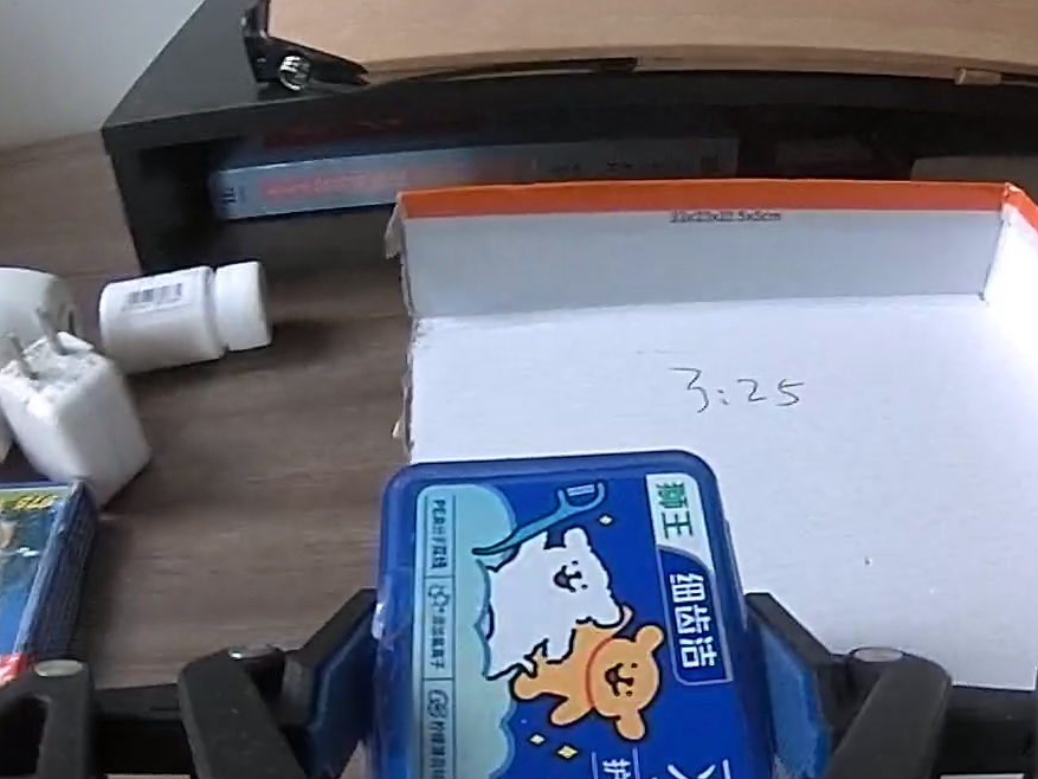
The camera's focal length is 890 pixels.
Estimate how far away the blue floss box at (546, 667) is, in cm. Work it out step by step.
Real size ≈ 5.5 cm
Opposite edges: (376, 667), (762, 667)
Apparent size = 762 − 376 = 386 px
Depth = focal length × real size / apparent size = 890 × 5.5 / 386 = 12.7 cm
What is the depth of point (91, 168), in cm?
41.0
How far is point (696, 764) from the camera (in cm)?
11.1
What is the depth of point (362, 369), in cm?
28.2
